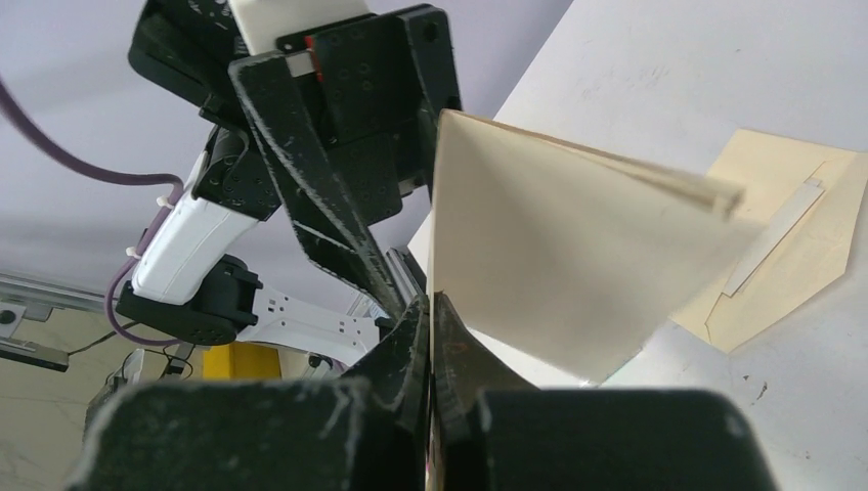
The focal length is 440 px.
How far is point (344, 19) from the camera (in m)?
0.189
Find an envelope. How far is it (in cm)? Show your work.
Position in the image: (803, 179)
Edges: (746, 341), (797, 140)
Span in the image = sqrt((797 - 746)**2 + (341 - 140)**2) = 207 px
Real span ~ 21.1 cm
Depth = focal length * real span / span in the image = 440 * 21.1 / 207 = 44.9 cm
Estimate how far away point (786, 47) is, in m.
0.483
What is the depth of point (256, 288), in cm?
53.0
